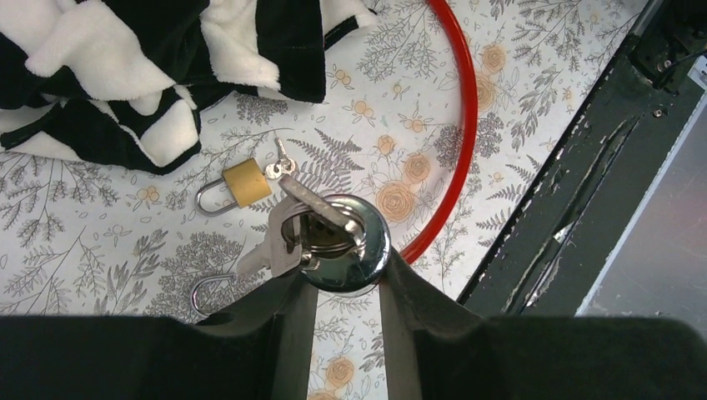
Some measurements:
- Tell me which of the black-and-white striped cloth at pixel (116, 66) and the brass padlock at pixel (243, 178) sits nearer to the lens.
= black-and-white striped cloth
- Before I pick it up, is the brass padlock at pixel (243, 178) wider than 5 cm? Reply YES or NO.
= NO
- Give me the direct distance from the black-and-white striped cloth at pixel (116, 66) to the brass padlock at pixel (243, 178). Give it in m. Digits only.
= 0.125
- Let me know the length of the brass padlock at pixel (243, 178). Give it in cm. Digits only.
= 6.8
